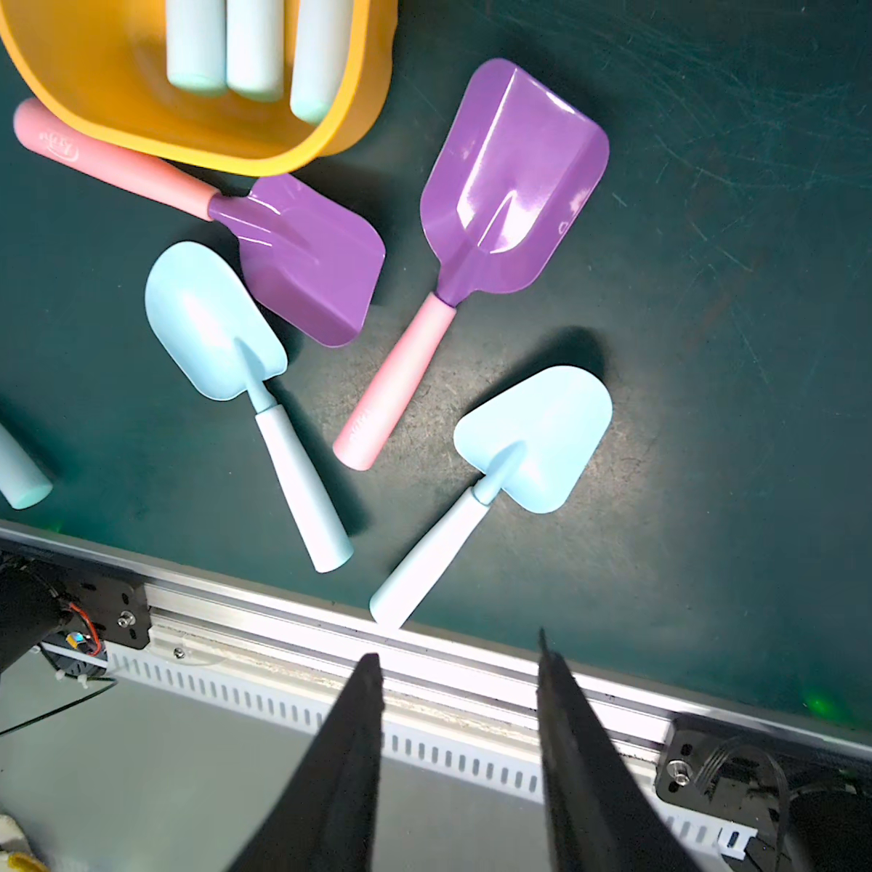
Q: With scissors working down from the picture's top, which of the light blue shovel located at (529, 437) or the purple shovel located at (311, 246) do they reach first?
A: the purple shovel
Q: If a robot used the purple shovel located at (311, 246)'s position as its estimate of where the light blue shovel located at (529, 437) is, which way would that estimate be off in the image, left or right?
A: left
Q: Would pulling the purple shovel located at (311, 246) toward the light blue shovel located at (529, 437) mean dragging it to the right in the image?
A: yes
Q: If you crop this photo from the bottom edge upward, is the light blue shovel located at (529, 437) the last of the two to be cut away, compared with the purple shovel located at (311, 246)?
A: no
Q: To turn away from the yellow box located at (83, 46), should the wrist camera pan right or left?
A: right
